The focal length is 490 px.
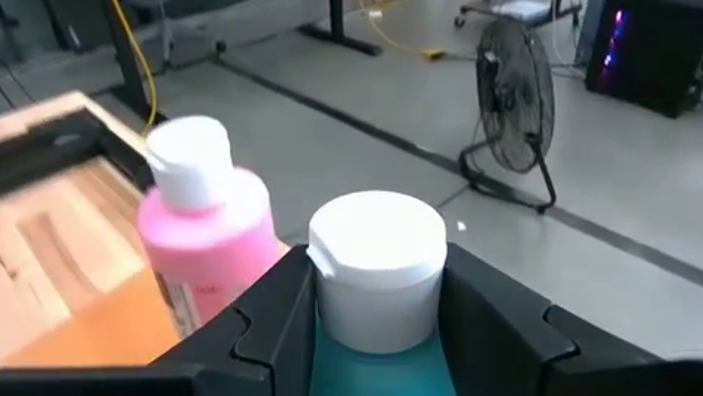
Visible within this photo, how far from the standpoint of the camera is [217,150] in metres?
0.163

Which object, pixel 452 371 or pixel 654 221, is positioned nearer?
pixel 452 371

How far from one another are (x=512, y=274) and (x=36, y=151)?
131.4 centimetres

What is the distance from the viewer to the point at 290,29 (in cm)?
329.7

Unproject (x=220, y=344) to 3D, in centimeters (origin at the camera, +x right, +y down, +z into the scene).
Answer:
(-1.7, 1.9, 6.2)

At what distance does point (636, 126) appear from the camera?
2.135 meters

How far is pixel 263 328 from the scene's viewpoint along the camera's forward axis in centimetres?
6.7

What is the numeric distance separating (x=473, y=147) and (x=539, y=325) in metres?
1.969

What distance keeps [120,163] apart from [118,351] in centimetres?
24.9

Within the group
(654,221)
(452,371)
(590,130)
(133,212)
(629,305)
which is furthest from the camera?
(590,130)

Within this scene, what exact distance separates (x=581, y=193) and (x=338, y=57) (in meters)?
1.637

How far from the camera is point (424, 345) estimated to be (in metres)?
0.095

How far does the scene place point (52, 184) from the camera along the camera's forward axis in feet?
1.424

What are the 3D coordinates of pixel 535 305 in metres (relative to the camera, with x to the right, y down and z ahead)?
(0.028, 0.016, 0.076)

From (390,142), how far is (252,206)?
6.334 feet

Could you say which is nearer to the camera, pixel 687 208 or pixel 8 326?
pixel 8 326

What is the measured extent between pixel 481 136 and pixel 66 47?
2.809m

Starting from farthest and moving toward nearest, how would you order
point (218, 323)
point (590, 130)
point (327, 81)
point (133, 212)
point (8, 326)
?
point (327, 81), point (590, 130), point (133, 212), point (8, 326), point (218, 323)

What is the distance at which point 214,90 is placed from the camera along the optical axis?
257.5cm

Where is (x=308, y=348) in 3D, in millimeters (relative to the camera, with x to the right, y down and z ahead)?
(-8, 27, 89)

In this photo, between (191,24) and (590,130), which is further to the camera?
(191,24)

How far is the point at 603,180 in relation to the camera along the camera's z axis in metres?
1.833

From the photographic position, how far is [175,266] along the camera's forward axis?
16.8 centimetres
